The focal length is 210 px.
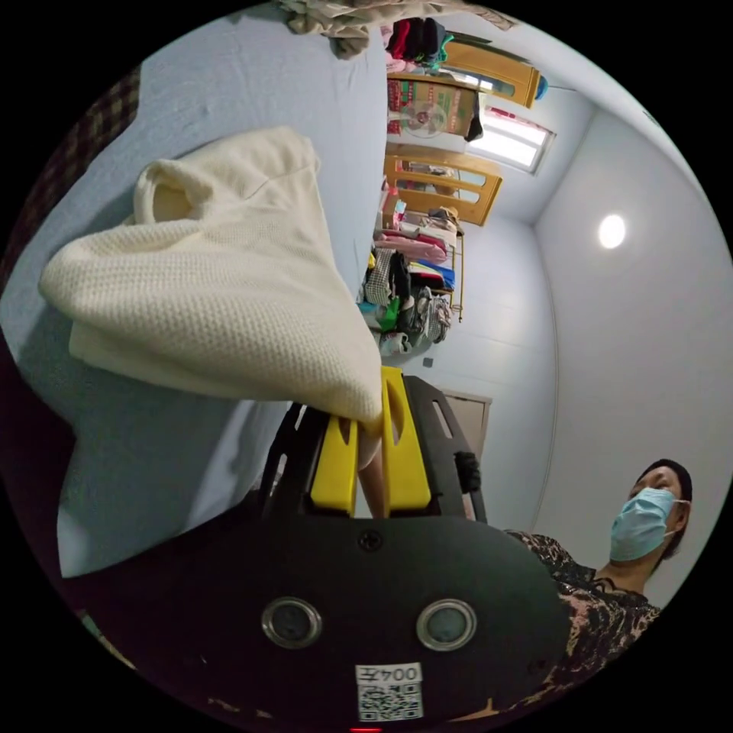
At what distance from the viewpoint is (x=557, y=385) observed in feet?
7.865

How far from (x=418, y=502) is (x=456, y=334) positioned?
9.431ft

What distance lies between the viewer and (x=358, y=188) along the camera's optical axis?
19.48 inches

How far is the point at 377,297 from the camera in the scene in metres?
1.929

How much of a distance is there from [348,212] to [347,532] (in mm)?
636

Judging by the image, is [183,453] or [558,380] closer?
[183,453]

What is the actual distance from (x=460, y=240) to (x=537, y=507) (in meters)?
4.212

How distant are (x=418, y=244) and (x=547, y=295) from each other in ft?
7.753

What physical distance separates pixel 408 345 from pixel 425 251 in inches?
47.76

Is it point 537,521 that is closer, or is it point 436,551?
point 436,551

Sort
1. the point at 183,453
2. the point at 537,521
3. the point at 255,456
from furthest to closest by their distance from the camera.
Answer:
the point at 537,521 → the point at 255,456 → the point at 183,453

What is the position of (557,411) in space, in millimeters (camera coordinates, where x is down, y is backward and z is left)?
(538, -2318, -2698)

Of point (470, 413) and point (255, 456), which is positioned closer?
point (255, 456)

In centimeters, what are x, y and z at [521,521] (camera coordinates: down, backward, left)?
(211.5, -214.5, -219.6)

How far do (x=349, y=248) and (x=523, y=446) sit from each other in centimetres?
306.6

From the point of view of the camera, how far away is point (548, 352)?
2.493 meters

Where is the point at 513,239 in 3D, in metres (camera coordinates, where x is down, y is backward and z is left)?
(-2.371, -2.857, -2.587)

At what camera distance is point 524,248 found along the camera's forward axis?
9.222 feet

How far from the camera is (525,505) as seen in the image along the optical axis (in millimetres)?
2185

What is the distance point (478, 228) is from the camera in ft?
9.658

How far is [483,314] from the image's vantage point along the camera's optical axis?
2.660 meters

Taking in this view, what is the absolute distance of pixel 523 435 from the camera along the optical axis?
235.1cm

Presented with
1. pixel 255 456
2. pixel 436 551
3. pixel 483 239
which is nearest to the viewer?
pixel 436 551
